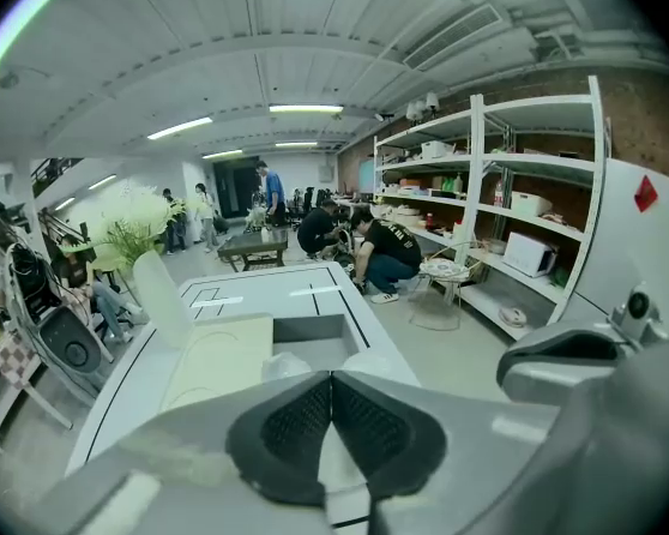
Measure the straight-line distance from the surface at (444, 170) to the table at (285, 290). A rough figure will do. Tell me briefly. My estimate is 245 cm.
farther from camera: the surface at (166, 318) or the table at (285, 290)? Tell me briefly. The farther one is the table at (285, 290).
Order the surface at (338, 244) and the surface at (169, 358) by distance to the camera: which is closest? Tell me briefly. The surface at (169, 358).
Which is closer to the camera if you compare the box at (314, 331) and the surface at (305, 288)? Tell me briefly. The closer one is the box at (314, 331).
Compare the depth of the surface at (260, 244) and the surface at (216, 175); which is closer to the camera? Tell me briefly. I'd say the surface at (260, 244).
